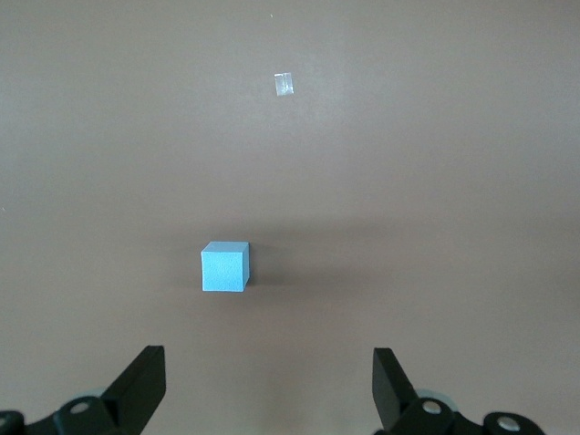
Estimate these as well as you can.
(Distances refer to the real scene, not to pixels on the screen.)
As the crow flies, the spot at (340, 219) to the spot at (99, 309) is 421 mm.
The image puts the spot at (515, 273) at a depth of 559 mm.
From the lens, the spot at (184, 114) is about 518 mm away.
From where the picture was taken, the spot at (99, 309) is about 581 mm away.
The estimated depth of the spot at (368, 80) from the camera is 505 mm.
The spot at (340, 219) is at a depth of 546 mm.
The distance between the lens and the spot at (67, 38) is 499 mm.
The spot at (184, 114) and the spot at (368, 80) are 271 mm apart.
